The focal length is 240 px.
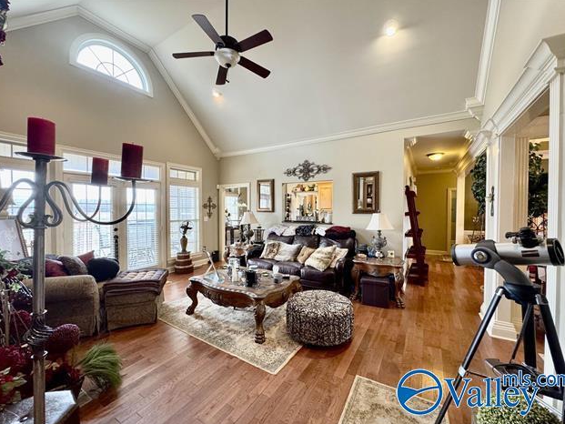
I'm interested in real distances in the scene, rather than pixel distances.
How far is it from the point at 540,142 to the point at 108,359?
6.13 metres

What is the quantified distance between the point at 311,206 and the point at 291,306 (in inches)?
130

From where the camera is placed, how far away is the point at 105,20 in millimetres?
3971

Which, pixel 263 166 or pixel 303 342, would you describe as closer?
pixel 303 342

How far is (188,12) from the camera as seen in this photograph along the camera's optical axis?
3.62m

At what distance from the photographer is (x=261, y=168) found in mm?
5918

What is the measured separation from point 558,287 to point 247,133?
209 inches

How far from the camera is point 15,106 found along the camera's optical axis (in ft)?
10.8

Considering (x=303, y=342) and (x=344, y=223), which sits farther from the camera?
(x=344, y=223)

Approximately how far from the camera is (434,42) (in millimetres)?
3138

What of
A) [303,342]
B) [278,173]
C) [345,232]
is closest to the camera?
[303,342]

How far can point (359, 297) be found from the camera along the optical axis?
3815 millimetres

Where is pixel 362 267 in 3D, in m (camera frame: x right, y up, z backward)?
(1.24, -0.87, -3.75)

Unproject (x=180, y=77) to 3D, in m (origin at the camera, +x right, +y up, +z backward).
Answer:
(-2.06, 2.71, -4.93)

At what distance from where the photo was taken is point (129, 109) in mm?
4535

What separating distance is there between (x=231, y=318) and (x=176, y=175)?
3.70 meters

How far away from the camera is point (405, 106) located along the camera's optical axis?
3.99 m

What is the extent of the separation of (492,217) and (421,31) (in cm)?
244

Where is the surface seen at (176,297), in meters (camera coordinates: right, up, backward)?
(-1.67, -1.35, -3.83)

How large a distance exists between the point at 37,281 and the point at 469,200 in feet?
27.9

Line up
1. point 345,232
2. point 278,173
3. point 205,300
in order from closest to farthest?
1. point 205,300
2. point 345,232
3. point 278,173

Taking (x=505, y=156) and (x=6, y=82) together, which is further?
(x=6, y=82)

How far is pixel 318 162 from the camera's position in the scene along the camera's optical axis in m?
5.09
